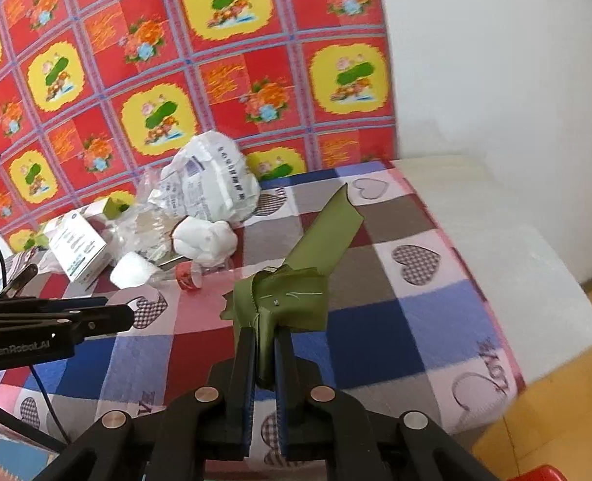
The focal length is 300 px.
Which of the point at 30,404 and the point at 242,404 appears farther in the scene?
the point at 30,404

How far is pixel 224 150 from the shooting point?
0.402 meters

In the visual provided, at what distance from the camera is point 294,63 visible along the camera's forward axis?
14.43 inches

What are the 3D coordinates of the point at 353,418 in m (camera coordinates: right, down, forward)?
(0.016, 0.045, 0.066)

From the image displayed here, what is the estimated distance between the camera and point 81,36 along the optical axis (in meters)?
0.276

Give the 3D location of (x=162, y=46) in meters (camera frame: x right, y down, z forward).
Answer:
(-0.175, -0.273, 0.322)

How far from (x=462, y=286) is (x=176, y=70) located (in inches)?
17.16

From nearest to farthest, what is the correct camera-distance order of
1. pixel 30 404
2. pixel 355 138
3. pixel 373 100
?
pixel 30 404 → pixel 373 100 → pixel 355 138

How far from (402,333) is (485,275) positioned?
0.113m

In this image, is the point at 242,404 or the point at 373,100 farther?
the point at 373,100

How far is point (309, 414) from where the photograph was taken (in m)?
0.072

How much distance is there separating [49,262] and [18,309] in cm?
39.2

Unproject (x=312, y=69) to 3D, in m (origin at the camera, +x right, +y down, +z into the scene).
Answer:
(0.028, -0.241, 0.374)

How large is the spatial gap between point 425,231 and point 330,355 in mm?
179

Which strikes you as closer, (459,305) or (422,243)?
(459,305)

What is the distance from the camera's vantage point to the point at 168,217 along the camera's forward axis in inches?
13.58

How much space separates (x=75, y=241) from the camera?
1.146 feet

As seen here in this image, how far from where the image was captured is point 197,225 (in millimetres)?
335

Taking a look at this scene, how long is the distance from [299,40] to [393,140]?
0.215 meters

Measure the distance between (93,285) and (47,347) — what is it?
300 mm

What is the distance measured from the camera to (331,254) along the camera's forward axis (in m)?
0.145

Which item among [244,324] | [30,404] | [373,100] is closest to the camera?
[244,324]

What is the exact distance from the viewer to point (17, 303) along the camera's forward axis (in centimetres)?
13.6
